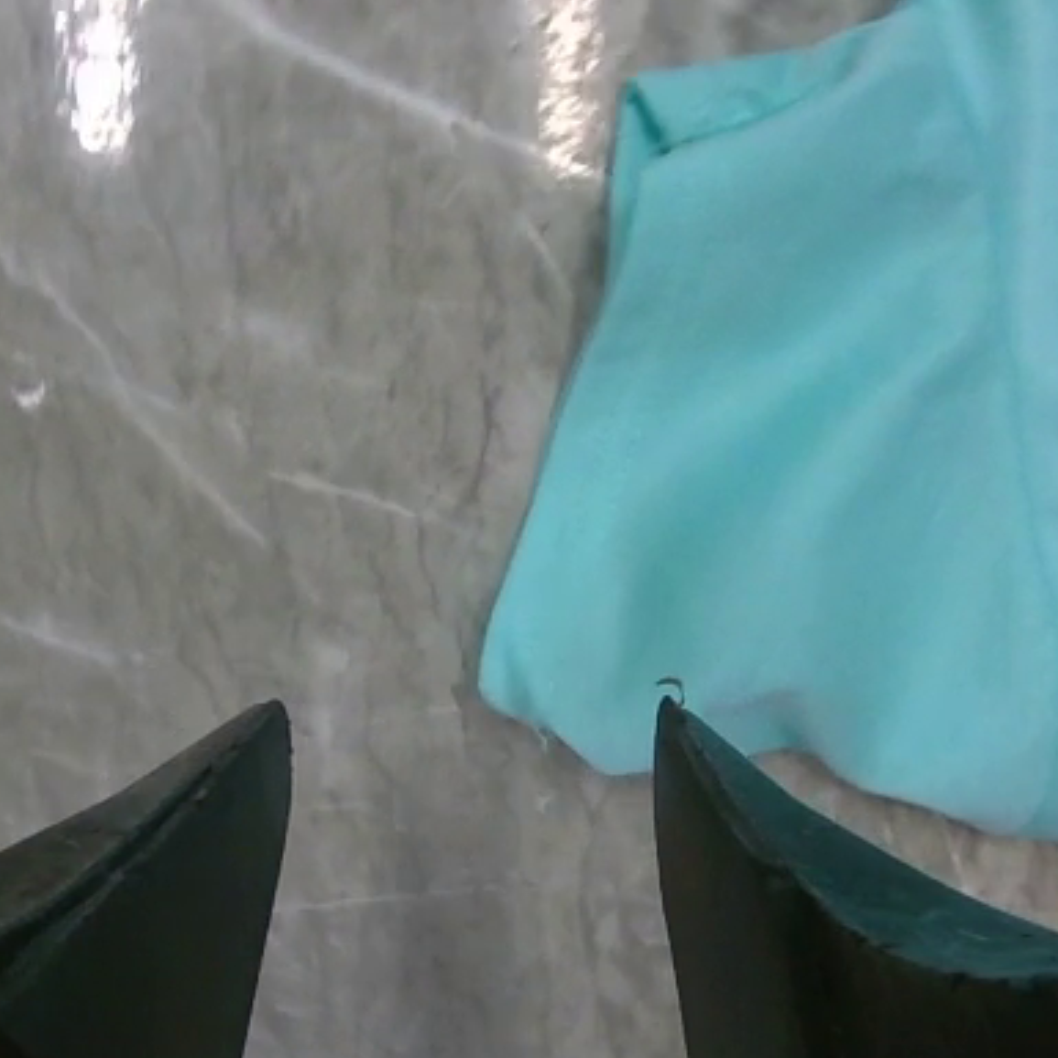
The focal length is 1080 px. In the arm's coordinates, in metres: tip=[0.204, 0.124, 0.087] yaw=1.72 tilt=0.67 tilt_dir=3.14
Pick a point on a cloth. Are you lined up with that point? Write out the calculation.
Cloth: pixel (957, 452)
Going straight down, the gripper lands at: (438, 606)
Gap right in the picture ≈ 0.110 m
Gap up in the picture ≈ 0.031 m
Picture right, in the arm's axes = (cos(yaw), sin(yaw)) = (cos(1.72), sin(1.72)) = (-0.149, 0.989)
Picture up, in the arm's axes = (-sin(yaw), cos(yaw)) = (-0.989, -0.149)
Move = gap right * picture right + gap up * picture up = 0.110 * (-0.149, 0.989) + 0.031 * (-0.989, -0.149) = (-0.047, 0.104) m
New position = tip + move = (0.204, 0.124) + (-0.047, 0.104) = (0.157, 0.228) m
Distance to move = sqrt((-0.047)^2 + 0.104^2) = 0.114 m
Lined up (within 0.02 m)? 0.114 >= 0.02, so no
